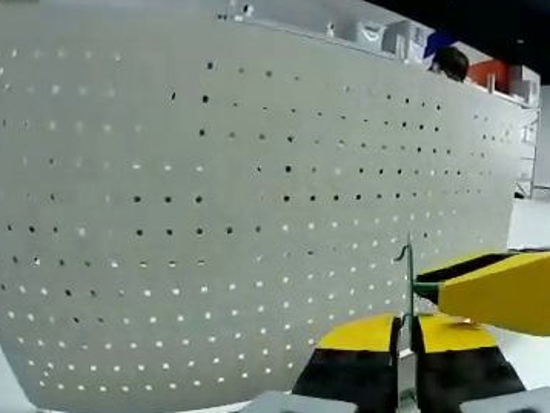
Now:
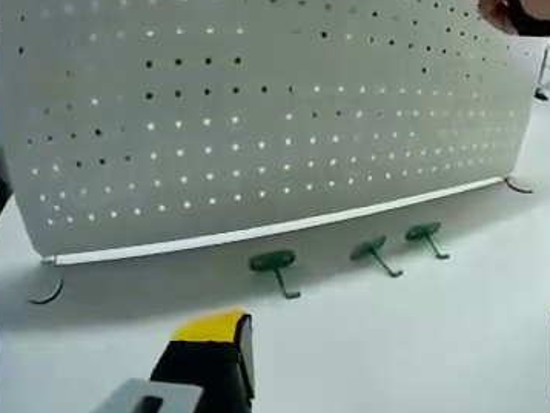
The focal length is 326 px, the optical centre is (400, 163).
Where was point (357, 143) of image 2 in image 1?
[346, 298]
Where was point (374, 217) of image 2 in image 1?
hidden
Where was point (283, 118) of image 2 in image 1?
[273, 284]
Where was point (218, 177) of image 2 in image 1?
[215, 337]
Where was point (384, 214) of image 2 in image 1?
hidden
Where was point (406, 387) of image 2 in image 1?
out of view
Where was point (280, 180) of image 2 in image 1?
[274, 338]
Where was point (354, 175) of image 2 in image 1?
hidden
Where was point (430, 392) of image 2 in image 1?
out of view
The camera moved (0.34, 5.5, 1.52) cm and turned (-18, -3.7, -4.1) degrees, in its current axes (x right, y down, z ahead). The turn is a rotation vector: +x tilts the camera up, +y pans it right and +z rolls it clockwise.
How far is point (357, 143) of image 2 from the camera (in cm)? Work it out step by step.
In image 1: (346, 298)
Lens distortion: too large to triangulate
Depth ≈ 34.6 cm
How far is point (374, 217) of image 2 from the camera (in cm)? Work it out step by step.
In image 1: hidden, so can't triangulate
Depth ≈ 39.0 cm
